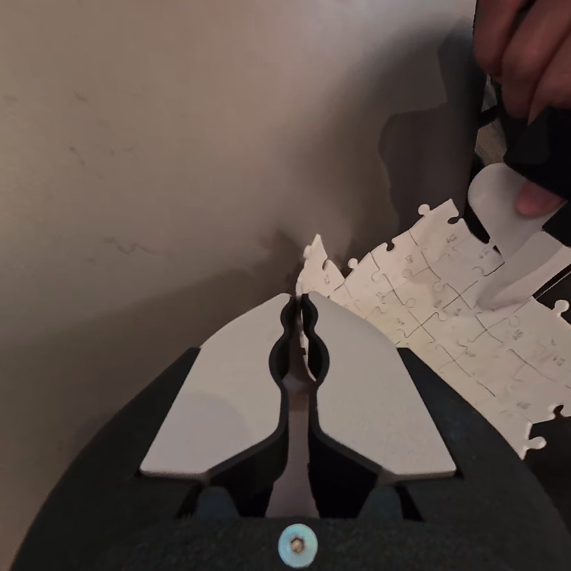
Q1. Along the viewing direction, how far away is point 103,33? Reply in plain English.
A1. Approximately 133 mm.

Q2. From where this photo was taken, how far away is point 219,198? Reply in plain English.
A2. Roughly 152 mm.

Q3. depth from camera for point 381,227
Reply in plain English.
A3. Its depth is about 213 mm.

Q4. At what distance from the camera does point 253,480 appear? Reply in plain English.
A4. I'd say 66 mm.

Q5. Kindly provide the distance between point 253,480 and point 103,33. Reply in plain English.
A5. Just about 160 mm.

